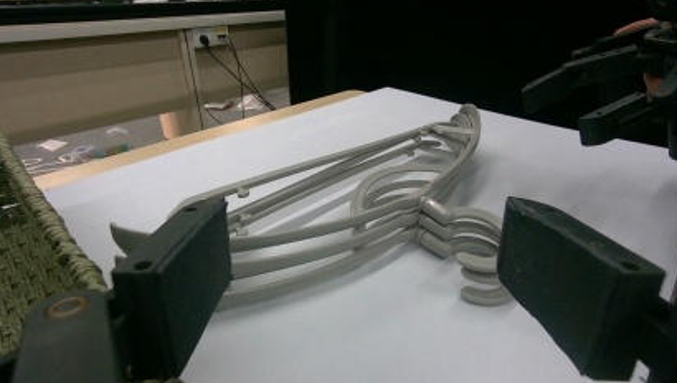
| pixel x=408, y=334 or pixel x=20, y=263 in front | Pixel x=408, y=334 |
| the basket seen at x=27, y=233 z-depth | 311 millimeters |
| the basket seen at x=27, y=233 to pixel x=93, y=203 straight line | 62 millimeters |
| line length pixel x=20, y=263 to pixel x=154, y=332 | 304 millimeters |
